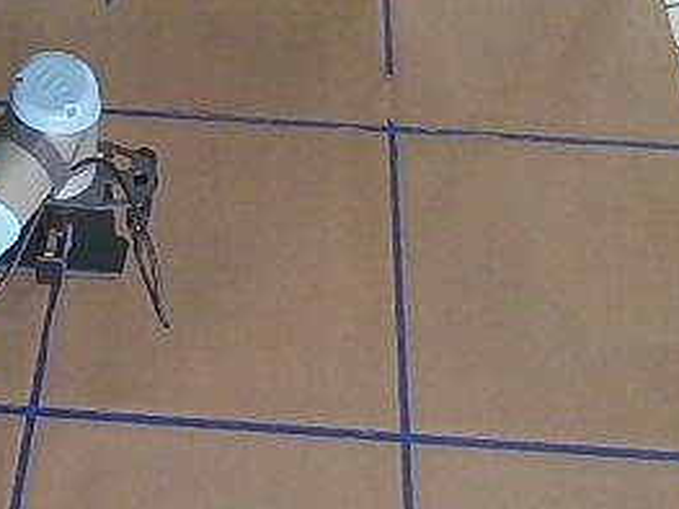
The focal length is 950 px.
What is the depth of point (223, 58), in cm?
130.3
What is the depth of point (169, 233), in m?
1.15
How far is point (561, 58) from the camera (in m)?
1.31
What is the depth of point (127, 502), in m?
0.97
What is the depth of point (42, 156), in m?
0.81
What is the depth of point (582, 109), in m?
1.26
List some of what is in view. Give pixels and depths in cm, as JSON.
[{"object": "black mouse pad", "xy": [68, 241], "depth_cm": 99.3}]
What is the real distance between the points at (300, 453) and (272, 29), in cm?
59.1
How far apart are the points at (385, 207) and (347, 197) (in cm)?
4.9
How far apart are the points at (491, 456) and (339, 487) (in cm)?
16.5
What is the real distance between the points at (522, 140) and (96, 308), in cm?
58.1
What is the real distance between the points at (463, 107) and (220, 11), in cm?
36.1
